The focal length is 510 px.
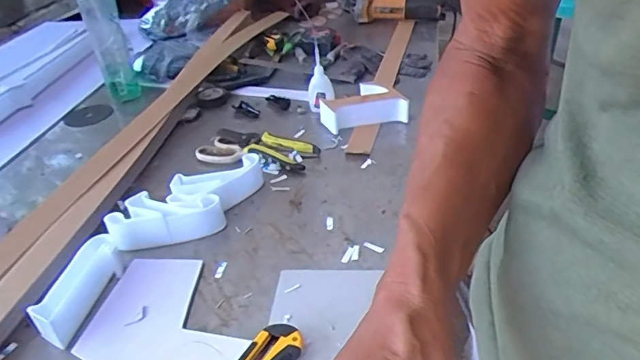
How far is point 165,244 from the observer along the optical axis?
62.3 centimetres

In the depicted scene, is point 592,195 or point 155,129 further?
point 155,129

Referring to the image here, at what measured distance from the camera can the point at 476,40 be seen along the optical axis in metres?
0.350

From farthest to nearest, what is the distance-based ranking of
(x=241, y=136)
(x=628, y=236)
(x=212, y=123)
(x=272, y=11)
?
(x=272, y=11), (x=212, y=123), (x=241, y=136), (x=628, y=236)

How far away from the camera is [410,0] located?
1275mm

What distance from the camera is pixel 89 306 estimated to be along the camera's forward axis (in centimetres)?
53.9

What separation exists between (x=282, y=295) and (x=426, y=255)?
0.298 m

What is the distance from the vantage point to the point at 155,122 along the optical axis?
836 mm

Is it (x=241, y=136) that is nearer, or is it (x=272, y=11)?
(x=241, y=136)

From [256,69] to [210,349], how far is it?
0.711 meters

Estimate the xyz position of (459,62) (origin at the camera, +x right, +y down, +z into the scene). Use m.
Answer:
(0.102, -0.085, 0.369)

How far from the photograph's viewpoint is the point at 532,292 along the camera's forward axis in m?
0.269

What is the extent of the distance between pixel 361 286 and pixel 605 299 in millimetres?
325

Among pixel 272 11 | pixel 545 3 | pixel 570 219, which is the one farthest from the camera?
pixel 272 11

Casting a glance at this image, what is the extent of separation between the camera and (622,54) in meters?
0.214

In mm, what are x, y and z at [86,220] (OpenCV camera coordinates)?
(-296, 51, 643)

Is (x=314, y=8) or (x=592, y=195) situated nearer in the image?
(x=592, y=195)

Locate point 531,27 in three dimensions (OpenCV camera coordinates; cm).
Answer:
(14.3, -10.3, 34.5)

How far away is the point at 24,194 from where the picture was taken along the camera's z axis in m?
0.792

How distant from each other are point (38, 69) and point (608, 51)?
112.2 centimetres

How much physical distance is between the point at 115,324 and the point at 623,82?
489mm

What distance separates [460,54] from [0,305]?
0.519m

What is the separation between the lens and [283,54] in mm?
1146
